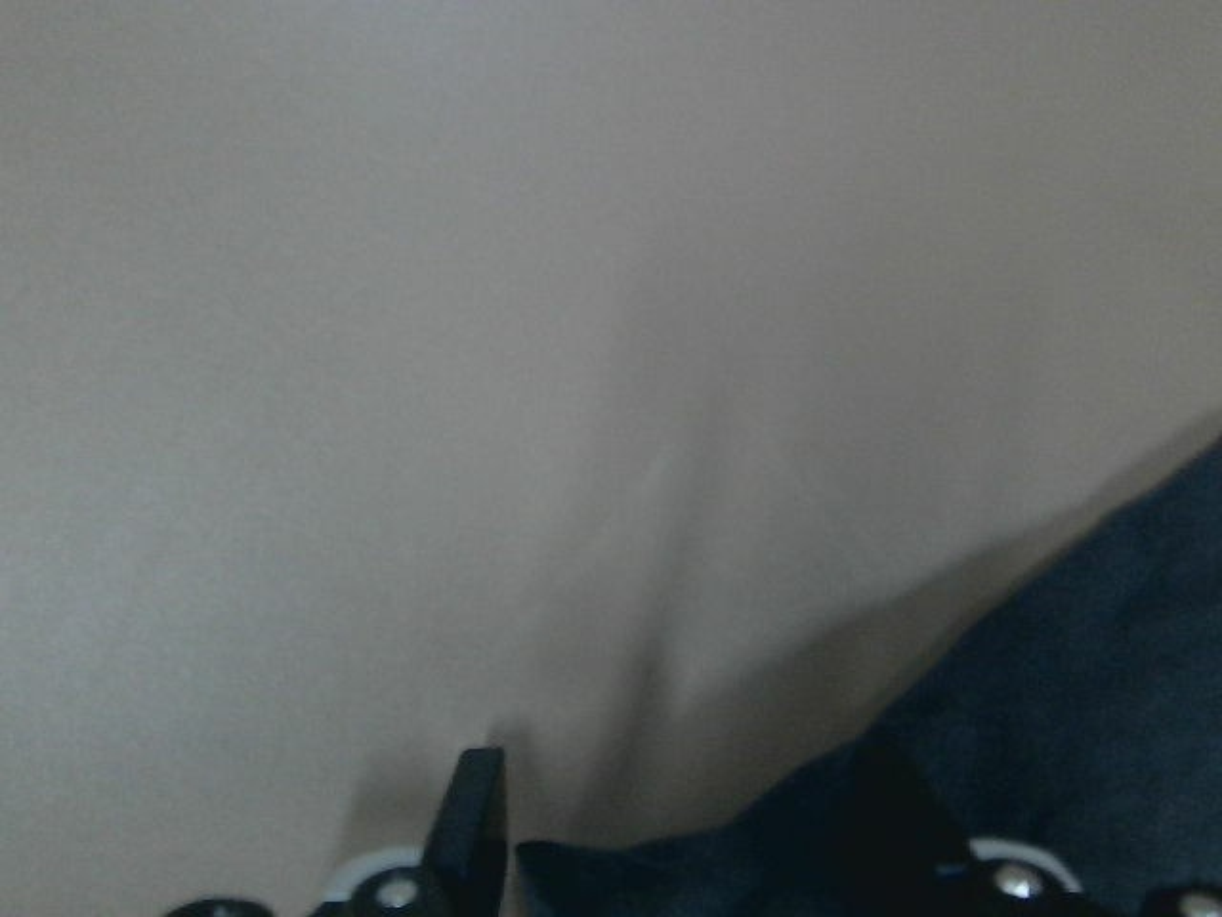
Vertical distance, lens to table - 6.9 inches
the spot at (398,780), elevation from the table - 0.0 inches
